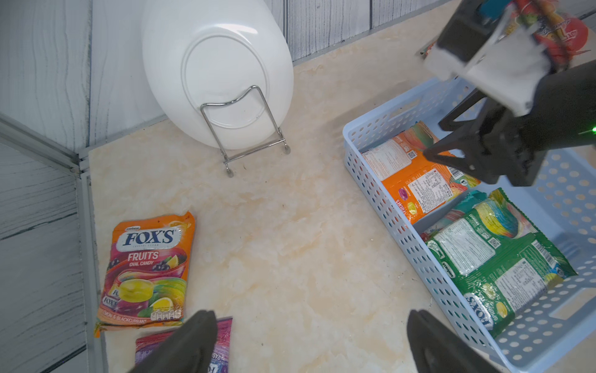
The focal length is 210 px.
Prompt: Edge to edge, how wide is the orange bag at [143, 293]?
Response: 12.2 cm

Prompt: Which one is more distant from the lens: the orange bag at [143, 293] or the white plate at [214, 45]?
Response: the orange bag

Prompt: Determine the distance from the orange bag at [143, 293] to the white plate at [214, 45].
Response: 32.9 cm

